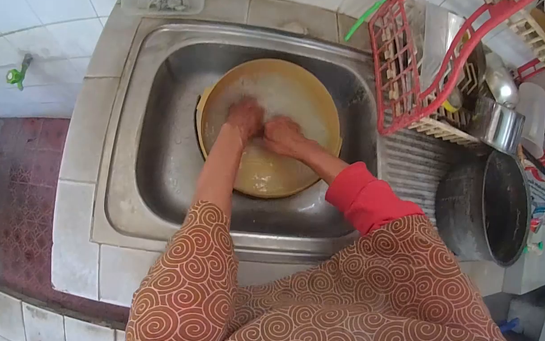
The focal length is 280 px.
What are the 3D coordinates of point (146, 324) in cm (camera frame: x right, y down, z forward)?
(-10.0, 12.4, 18.0)

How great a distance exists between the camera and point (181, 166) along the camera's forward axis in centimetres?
55.7

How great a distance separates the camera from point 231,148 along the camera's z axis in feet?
1.343

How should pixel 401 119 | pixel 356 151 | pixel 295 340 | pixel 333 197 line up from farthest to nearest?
pixel 356 151
pixel 401 119
pixel 333 197
pixel 295 340

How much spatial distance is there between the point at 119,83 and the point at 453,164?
0.724 meters

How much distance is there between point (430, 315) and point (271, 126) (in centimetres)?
39.8

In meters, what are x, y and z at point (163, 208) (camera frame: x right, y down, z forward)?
(-0.211, 0.073, 0.503)

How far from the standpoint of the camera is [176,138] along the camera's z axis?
55.4cm

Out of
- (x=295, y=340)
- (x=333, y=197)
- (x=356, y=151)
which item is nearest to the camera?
(x=295, y=340)

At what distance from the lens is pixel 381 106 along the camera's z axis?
51.4 centimetres

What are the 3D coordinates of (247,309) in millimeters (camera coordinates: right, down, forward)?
(-30, 177, 321)

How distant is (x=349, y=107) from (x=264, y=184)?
284 mm

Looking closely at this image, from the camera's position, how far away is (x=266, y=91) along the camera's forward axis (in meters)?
0.537

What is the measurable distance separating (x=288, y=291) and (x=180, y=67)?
48.4cm

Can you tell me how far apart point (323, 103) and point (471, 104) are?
14.74 inches

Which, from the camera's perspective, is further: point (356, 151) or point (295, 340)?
point (356, 151)

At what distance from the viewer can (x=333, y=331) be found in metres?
0.227

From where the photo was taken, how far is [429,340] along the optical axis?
171 millimetres

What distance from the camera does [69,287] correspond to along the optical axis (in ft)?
1.114

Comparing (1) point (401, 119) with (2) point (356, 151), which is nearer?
(1) point (401, 119)

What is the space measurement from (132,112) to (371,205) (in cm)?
41.0

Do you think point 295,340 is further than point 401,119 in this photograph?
No

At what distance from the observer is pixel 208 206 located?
1.010 ft
